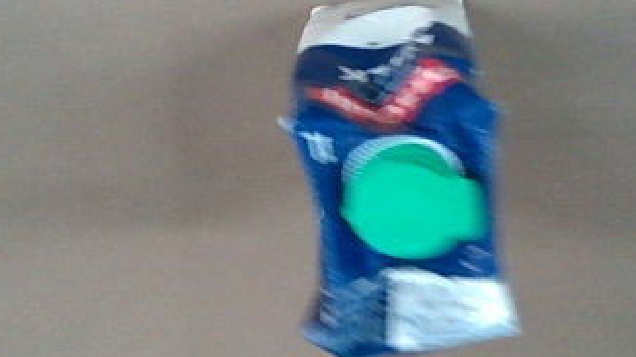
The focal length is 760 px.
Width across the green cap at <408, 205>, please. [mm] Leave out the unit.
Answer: 34
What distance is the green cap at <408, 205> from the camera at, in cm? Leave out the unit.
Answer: 20.8
